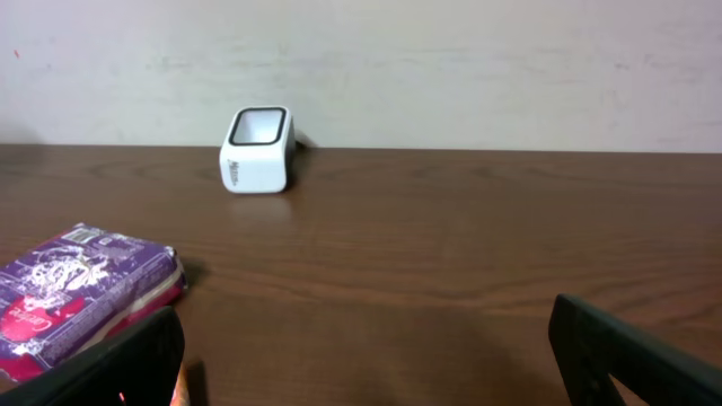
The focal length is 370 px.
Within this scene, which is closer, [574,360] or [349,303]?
[574,360]

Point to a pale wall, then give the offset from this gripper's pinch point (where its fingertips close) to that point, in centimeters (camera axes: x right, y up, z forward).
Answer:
(452,56), offset (13.8, 24.4, 43.2)

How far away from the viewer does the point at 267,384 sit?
26.3 cm

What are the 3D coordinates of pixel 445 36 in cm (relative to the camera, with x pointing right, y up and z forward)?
(12.3, 23.3, 51.5)

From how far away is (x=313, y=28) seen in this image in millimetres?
534

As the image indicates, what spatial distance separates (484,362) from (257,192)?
34.5 centimetres

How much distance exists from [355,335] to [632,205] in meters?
0.375

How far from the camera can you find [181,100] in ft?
2.032

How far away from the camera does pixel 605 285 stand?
1.077ft

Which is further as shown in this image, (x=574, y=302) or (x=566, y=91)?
(x=566, y=91)

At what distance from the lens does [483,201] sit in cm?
46.1

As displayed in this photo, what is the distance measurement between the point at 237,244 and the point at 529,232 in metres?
0.323

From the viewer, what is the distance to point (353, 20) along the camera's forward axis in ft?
1.709

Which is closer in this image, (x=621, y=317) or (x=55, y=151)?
(x=621, y=317)

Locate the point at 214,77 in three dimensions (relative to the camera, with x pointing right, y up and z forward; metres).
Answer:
(-0.231, 0.201, 0.590)

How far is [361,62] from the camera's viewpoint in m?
0.548

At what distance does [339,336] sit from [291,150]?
310 mm

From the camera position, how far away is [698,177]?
487 mm
